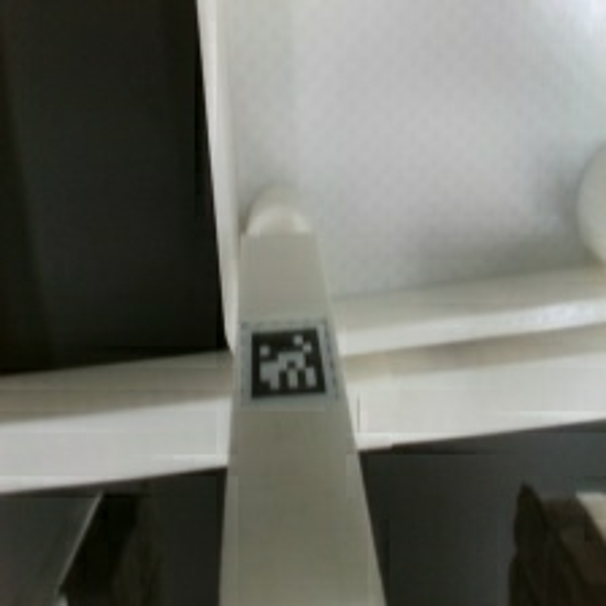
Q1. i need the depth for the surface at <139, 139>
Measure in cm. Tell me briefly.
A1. 19.7 cm.

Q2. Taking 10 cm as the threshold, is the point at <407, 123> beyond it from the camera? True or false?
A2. true

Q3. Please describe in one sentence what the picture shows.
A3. The picture shows a pale, bar-shaped piece bearing a square black-and-white marker, extending over the edge of a white, tray-like structure with a finely patterned surface, with dark areas around it.

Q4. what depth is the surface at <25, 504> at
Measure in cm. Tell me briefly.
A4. It's about 23.2 cm away.

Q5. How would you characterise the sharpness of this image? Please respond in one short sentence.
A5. The image is somewhat soft and blurry, with little fine detail.

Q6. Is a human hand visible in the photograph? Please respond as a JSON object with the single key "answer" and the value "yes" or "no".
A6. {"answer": "no"}

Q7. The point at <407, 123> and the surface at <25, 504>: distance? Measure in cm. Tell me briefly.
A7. Around 23.0 cm.

